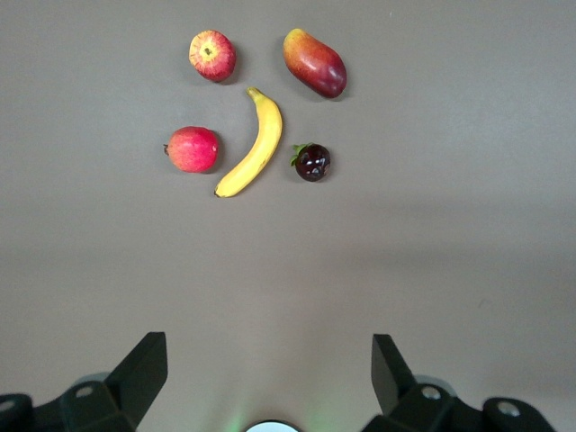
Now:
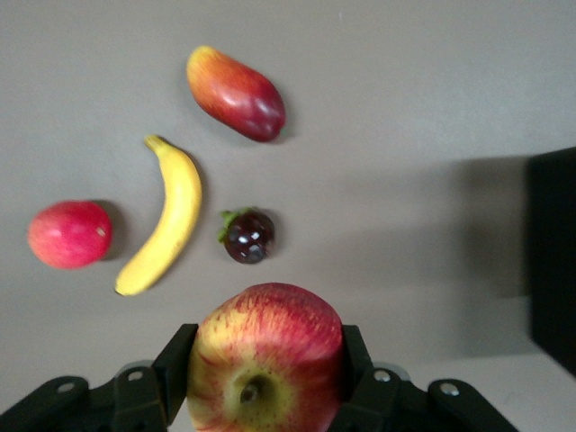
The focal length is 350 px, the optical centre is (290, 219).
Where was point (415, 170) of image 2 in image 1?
[431, 128]
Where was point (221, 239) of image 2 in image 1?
[293, 162]
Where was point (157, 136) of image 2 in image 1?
[255, 88]
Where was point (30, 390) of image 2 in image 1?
[145, 260]
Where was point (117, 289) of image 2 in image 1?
[217, 191]
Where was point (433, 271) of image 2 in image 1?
[436, 202]
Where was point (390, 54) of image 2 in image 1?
[422, 44]
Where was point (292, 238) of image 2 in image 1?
[340, 168]
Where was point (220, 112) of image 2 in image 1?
[304, 73]
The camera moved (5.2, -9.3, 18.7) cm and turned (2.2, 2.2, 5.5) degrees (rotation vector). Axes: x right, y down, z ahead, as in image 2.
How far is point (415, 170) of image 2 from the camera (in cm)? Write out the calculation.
Match in image 1: (431, 128)
Lens distortion: small
With the camera's turn undone = (431, 128) rotated by (-2.2, -2.2, -5.5) degrees = (406, 131)
Parallax in y = 131 - 170 = -39 px
Pixels from centre = 131 - 219 = -88 px
Depth = (focal length × move down - pixels from centre × move ahead) / parallax = (350 × (-9.3) - (-88) × 18.7) / (-39) = (-3255 - (-1645.6)) / (-39) = -1609.4 / (-39) = 41.3 cm
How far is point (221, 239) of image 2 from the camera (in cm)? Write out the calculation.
Match in image 1: (293, 162)
Lens distortion: small
With the camera's turn undone = (293, 162) rotated by (-2.2, -2.2, -5.5) degrees = (275, 176)
Parallax in y = 176 - 239 = -63 px
Pixels from centre = 176 - 219 = -43 px
Depth = (focal length × move down - pixels from centre × move ahead) / parallax = (350 × (-9.3) - (-43) × 18.7) / (-63) = (-3255 - (-804.1)) / (-63) = -2450.9 / (-63) = 38.9 cm
